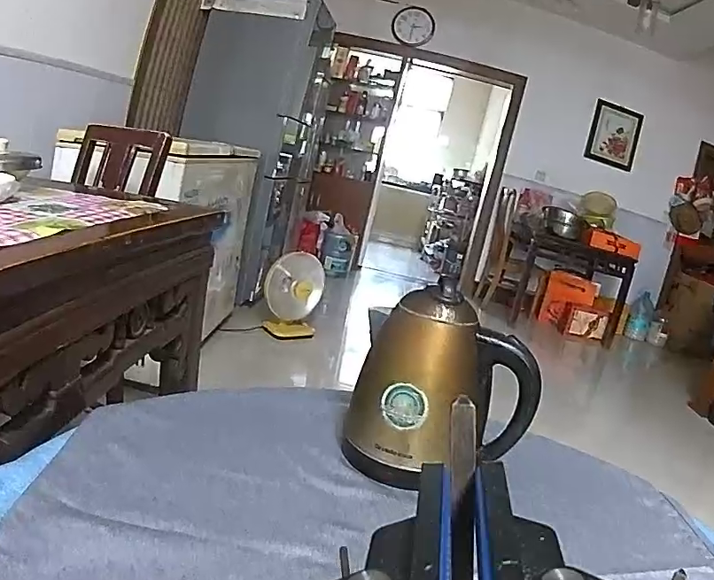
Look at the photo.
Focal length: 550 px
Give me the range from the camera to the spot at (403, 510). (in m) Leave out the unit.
0.54
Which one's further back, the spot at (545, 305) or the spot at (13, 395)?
spot at (545, 305)
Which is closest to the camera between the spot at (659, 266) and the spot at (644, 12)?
spot at (644, 12)
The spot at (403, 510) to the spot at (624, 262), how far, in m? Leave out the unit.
4.02
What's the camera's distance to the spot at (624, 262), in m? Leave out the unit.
3.96
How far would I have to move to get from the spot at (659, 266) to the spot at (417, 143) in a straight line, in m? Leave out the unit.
2.59
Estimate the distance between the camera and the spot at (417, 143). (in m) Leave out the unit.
4.95
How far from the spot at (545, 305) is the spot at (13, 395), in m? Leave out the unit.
4.31
